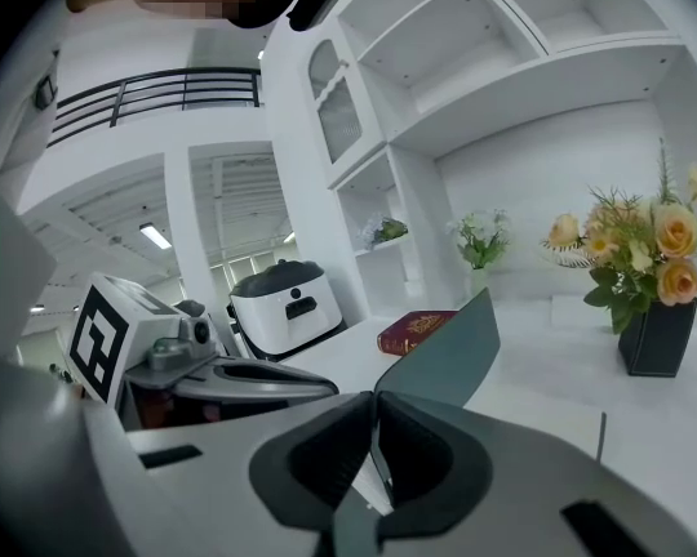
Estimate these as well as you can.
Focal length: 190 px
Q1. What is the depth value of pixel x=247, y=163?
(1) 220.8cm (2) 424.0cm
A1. (1) 220.8cm

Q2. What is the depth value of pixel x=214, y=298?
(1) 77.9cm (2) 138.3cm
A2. (2) 138.3cm

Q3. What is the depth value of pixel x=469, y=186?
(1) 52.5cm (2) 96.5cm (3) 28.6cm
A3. (1) 52.5cm

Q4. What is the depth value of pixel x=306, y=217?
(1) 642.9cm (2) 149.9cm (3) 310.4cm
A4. (2) 149.9cm

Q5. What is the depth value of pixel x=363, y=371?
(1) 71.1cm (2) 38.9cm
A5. (2) 38.9cm

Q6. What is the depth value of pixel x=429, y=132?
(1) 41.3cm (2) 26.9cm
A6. (1) 41.3cm

